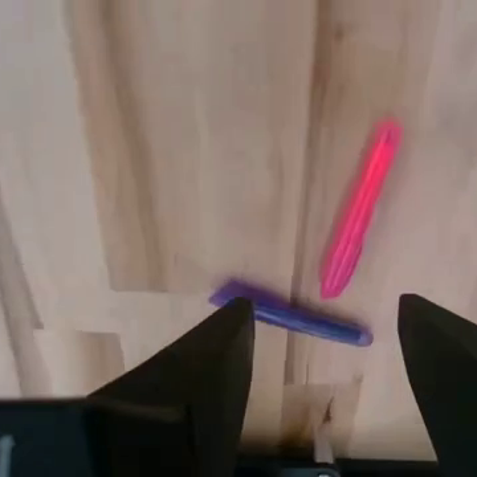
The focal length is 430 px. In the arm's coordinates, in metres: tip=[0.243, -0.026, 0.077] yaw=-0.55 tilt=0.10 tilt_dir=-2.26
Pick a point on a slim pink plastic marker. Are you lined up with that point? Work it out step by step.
Slim pink plastic marker: pixel (347, 239)
Spot straight below the gripper: (317, 195)
Gap right in the picture ≈ 0.014 m
Gap up in the picture ≈ -0.022 m
Picture right, in the arm's axes = (cos(yaw), sin(yaw)) = (cos(-0.55), sin(-0.55)) = (0.853, -0.523)
Picture up, in the arm's axes = (-sin(yaw), cos(yaw)) = (0.523, 0.853)
Move = gap right × picture right + gap up × picture up = 0.014 × (0.853, -0.523) + (-0.022) × (0.523, 0.853) = (0.000, -0.026) m
Goal = tip + move = (0.243, -0.026) + (0.000, -0.026) = (0.243, -0.052) m
Length of the move = √(0.000² + (-0.026)²) = 0.026 m
Lined up (within 0.02 m)? 0.026 ≥ 0.02, so no
